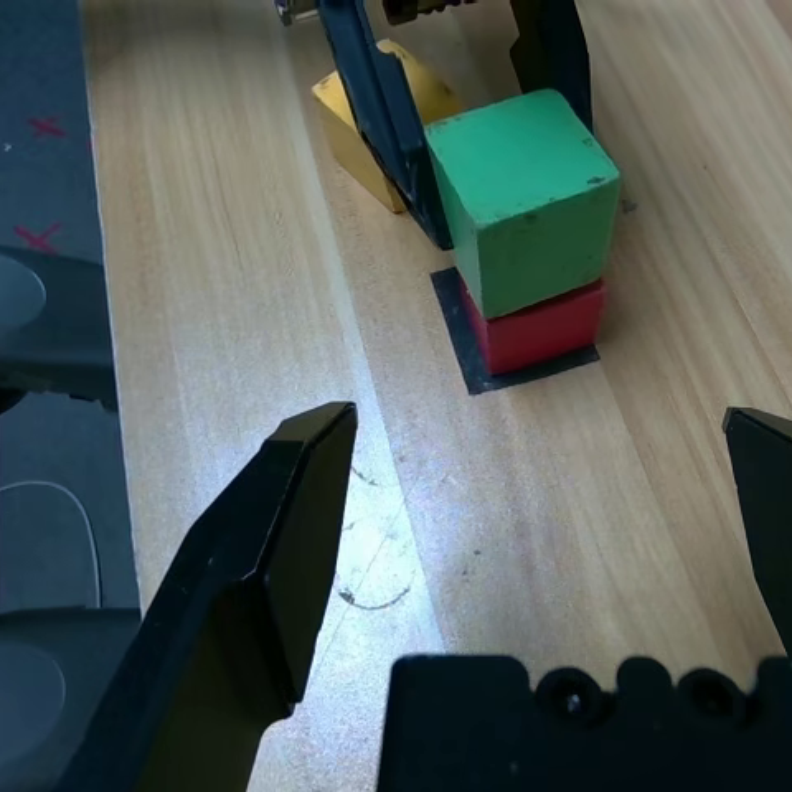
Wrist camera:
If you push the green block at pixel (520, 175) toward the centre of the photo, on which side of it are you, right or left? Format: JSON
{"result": "right"}

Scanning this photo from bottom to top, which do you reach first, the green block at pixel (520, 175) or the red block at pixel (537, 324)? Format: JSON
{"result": "the red block"}

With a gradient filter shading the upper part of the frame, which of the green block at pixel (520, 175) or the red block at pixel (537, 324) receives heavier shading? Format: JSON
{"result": "the green block"}

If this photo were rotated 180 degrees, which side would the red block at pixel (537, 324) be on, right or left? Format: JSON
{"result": "left"}

